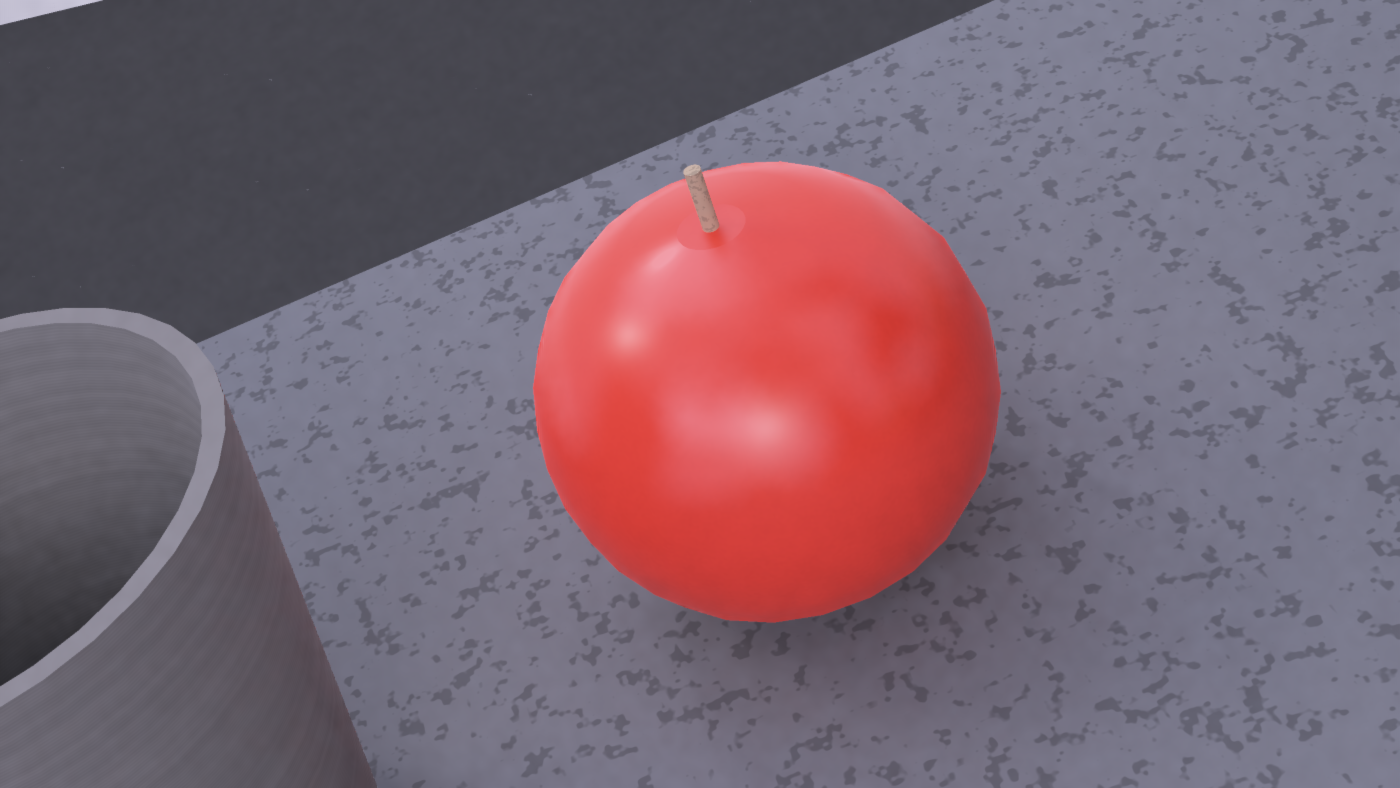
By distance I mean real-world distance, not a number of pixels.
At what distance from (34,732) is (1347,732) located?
0.555 feet

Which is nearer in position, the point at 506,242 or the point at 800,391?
the point at 800,391

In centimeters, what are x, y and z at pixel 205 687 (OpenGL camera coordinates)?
(-5.8, -3.5, -23.2)

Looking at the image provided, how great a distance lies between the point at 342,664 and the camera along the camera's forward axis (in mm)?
328

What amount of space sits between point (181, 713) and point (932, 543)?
4.40 inches

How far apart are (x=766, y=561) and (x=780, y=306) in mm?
36

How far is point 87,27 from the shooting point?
8.806 ft

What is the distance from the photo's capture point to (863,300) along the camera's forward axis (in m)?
0.270

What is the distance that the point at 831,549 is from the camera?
0.275 m

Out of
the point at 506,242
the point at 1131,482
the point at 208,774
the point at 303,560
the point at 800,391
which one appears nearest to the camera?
the point at 208,774

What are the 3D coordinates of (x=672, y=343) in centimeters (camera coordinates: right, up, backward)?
(-0.4, 0.7, -27.0)

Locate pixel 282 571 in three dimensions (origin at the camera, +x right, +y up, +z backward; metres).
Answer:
(-0.053, -0.023, -0.251)

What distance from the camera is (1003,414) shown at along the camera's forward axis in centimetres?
33.0

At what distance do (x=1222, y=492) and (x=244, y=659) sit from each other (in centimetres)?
15.2

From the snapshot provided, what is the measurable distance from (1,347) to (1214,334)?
0.192 meters

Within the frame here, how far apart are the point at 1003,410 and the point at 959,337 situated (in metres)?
0.055

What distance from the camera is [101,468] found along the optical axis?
0.906 ft

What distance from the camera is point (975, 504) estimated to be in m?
0.316

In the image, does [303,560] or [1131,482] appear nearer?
[1131,482]

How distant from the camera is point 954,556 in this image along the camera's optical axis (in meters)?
0.310

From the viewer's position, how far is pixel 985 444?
0.286 metres

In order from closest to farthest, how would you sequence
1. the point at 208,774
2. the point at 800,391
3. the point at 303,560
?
1. the point at 208,774
2. the point at 800,391
3. the point at 303,560
